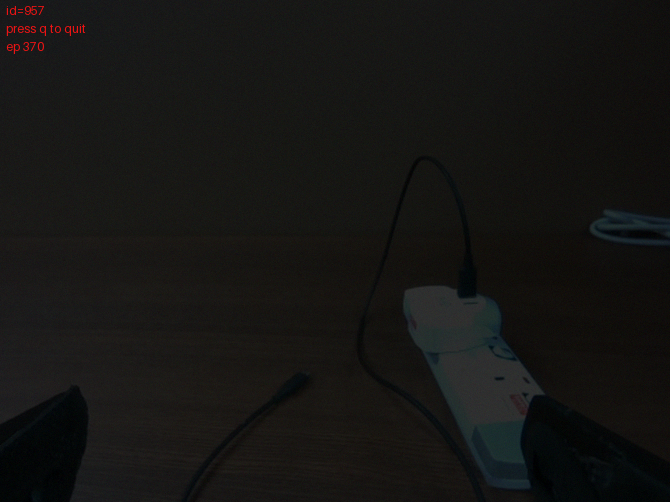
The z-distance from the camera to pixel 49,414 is 7.8 centimetres.
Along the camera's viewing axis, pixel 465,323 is 35.2 centimetres out.
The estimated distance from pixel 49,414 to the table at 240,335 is 35.4 centimetres.
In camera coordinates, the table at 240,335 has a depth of 42.6 centimetres.
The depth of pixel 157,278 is 53.0 centimetres.
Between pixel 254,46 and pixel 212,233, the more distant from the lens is pixel 212,233.
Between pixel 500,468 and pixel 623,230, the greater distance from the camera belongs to pixel 623,230.
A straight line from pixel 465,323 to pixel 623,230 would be 37.2 centimetres long.
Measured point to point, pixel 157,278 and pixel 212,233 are 13.6 centimetres apart.
